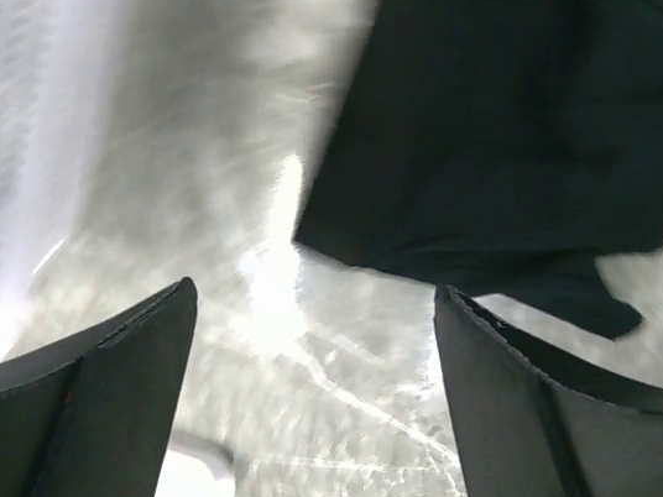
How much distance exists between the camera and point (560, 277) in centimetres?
26.0

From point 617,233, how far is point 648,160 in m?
0.040

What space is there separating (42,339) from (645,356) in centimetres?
36.8

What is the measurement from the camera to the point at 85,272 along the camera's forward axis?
0.965 ft

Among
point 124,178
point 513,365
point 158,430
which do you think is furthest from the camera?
point 124,178

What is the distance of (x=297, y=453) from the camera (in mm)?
311

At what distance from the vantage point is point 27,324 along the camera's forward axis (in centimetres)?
30.4

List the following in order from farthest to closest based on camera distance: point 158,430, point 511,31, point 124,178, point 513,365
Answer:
point 124,178 → point 511,31 → point 158,430 → point 513,365

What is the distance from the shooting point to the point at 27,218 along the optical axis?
0.939ft

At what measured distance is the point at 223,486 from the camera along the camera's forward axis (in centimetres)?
29.5

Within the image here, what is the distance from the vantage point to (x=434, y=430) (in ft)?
0.988

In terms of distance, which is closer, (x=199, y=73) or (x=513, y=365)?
(x=513, y=365)

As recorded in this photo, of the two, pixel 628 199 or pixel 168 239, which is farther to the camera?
pixel 168 239

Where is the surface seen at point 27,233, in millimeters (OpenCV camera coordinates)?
(-183, -9, 289)

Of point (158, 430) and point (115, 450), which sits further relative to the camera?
point (158, 430)

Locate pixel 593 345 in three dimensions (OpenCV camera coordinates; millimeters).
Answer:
(153, 57, 282)

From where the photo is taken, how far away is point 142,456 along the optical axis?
0.110 metres

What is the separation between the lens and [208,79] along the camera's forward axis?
26.4 cm

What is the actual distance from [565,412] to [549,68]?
227 millimetres

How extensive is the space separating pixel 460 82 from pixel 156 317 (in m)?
0.203

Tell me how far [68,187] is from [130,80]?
0.073m

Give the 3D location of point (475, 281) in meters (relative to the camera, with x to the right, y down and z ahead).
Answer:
(0.081, 0.018, 0.270)

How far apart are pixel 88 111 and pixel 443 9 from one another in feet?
0.664
